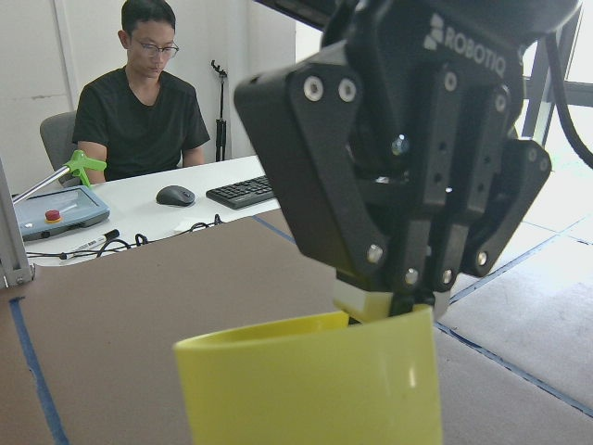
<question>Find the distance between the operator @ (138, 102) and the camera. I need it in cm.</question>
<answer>Depth: 160.8cm.</answer>
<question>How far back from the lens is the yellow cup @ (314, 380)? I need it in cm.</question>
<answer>That's 11.5cm.</answer>
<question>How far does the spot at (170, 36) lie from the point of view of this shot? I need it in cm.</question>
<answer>The camera is 153.1cm from the spot at (170, 36).</answer>
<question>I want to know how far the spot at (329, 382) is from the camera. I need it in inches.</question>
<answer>That's 4.5in.</answer>
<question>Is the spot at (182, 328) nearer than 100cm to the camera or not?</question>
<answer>yes</answer>
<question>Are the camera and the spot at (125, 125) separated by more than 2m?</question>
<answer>no</answer>
